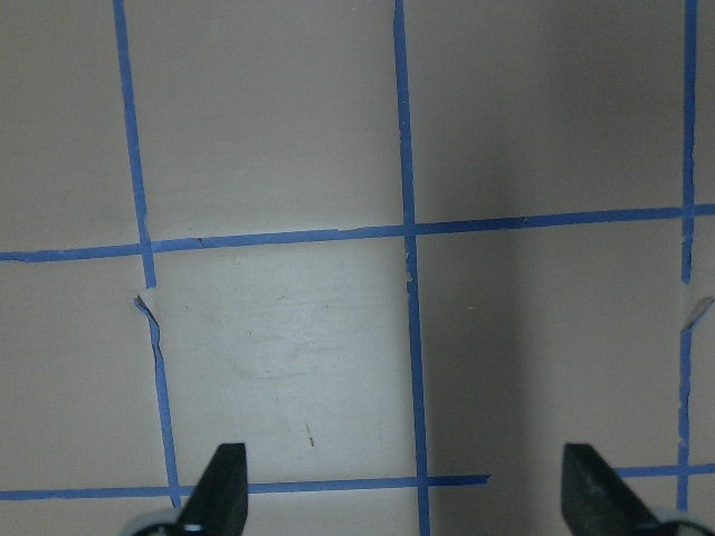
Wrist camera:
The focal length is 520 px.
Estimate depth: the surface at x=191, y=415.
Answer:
0.495 m
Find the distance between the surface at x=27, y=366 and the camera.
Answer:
0.496 m
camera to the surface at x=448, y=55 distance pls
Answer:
0.440 m
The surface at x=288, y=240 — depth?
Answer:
0.468 m
